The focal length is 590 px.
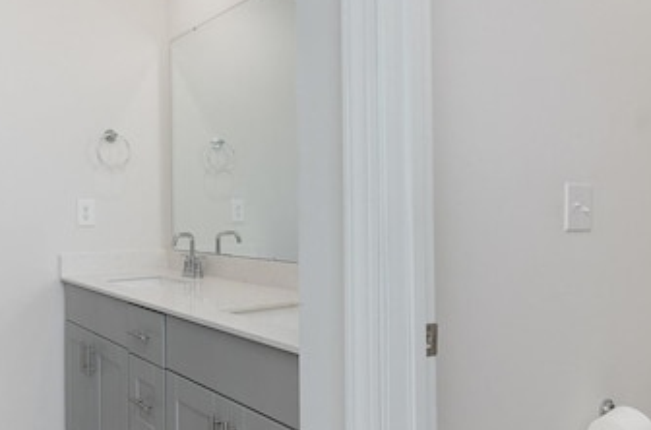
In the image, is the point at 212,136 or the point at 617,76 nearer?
the point at 617,76

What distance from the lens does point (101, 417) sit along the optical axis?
2.17 meters

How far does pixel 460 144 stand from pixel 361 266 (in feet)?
1.12

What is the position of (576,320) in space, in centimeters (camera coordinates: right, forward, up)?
(58, 145, -25)

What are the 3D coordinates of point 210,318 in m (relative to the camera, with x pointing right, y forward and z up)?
(-0.31, 1.53, -0.27)

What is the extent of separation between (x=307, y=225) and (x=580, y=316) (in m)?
0.76

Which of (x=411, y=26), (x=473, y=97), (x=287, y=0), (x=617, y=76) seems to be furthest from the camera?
(x=287, y=0)

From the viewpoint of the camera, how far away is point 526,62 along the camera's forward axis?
1326 mm

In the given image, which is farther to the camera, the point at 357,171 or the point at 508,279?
the point at 508,279

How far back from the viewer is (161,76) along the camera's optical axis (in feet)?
9.49

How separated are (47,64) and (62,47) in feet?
0.37

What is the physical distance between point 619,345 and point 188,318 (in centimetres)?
112

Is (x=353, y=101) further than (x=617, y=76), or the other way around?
(x=617, y=76)

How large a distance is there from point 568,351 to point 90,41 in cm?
234

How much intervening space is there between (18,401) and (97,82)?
57.9 inches

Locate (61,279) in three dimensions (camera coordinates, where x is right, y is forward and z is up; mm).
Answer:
(-1187, 2545, -291)

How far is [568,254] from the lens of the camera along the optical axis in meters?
1.43

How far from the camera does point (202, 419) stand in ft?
5.13

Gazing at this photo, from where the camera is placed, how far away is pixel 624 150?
162 centimetres

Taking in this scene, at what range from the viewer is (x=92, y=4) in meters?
2.67

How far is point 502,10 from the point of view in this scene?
4.17 ft

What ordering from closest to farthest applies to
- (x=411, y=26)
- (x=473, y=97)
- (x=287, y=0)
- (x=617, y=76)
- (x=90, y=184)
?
(x=411, y=26) < (x=473, y=97) < (x=617, y=76) < (x=287, y=0) < (x=90, y=184)

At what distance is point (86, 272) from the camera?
102 inches
